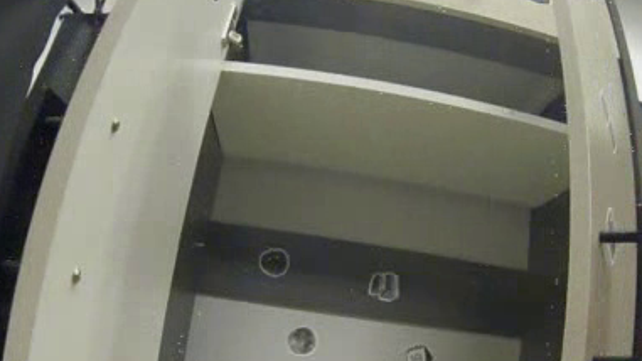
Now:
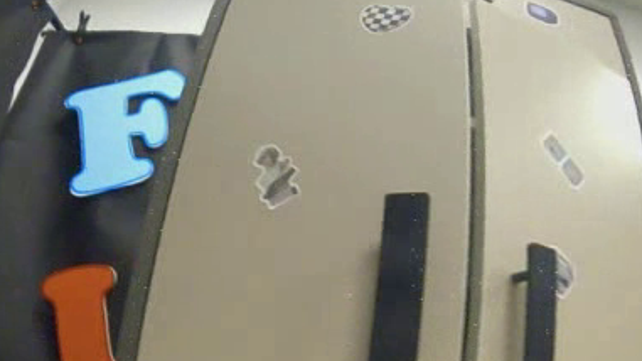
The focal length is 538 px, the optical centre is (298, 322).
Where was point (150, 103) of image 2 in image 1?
hidden
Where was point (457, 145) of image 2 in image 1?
moved
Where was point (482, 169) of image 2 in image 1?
moved
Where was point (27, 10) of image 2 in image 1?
out of view
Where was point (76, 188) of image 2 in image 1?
hidden
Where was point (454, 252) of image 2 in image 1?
moved
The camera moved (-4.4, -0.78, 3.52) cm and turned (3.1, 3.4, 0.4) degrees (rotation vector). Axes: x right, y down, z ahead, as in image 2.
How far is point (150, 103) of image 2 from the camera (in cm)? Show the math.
Match in image 1: hidden, so can't triangulate
Depth ≈ 98.1 cm
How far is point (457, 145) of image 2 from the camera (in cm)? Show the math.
Match in image 1: it moved, so can't triangulate
Depth ≈ 33.8 cm
